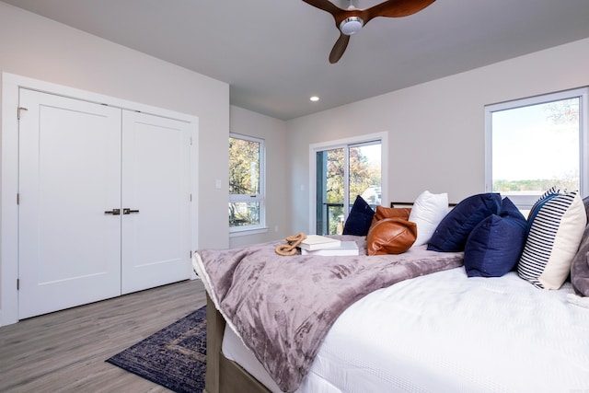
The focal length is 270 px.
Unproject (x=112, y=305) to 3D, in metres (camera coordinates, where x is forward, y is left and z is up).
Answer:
(2.61, 1.77, -1.05)

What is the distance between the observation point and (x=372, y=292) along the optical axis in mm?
1034

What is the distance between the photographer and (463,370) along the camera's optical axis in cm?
61

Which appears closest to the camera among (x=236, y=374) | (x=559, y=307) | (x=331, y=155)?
(x=559, y=307)

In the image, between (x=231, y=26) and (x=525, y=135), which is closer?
(x=231, y=26)

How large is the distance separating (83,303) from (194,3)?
9.47 ft

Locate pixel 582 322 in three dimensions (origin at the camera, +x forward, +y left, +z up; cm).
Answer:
(72, -77, -34)

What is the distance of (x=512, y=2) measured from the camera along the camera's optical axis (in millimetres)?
2076

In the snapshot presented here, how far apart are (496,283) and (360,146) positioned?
3520 mm

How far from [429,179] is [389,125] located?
3.21 feet

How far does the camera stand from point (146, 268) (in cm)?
300

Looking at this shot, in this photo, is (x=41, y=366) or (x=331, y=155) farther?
(x=331, y=155)

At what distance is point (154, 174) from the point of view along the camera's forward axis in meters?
3.05

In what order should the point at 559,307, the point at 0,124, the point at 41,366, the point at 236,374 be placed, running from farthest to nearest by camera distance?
the point at 0,124, the point at 41,366, the point at 236,374, the point at 559,307

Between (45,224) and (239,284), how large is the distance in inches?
91.0

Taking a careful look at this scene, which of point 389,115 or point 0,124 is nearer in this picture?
point 0,124

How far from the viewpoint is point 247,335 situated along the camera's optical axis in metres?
1.04

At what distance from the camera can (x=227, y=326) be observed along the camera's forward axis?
4.19ft

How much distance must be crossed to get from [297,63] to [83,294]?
10.7 feet

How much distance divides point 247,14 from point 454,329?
8.43 ft

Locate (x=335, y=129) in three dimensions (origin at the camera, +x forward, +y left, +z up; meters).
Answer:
(4.64, -0.71, 1.16)

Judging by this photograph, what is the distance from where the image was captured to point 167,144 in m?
3.16

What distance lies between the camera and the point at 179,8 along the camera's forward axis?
2.19 m
